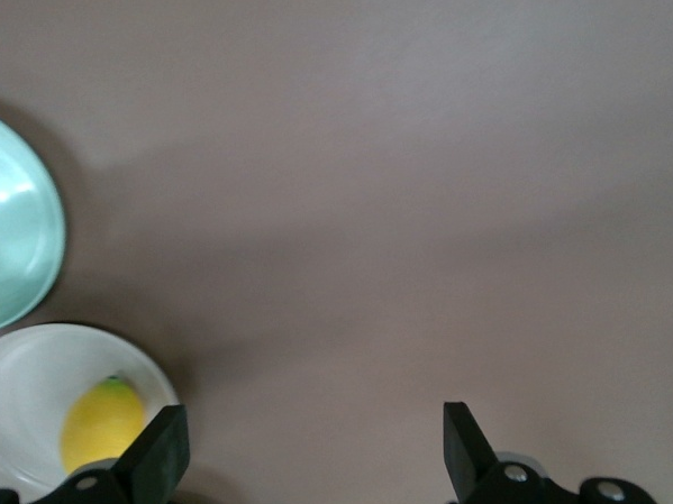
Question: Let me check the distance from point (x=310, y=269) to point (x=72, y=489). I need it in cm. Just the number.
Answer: 26.7

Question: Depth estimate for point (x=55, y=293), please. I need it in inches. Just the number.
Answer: 14.2

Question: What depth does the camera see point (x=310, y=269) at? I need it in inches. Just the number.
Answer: 14.3

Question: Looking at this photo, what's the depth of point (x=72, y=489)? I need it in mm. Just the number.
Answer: 102

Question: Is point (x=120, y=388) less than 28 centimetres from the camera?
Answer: no

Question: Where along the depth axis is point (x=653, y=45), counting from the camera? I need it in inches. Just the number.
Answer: 13.0

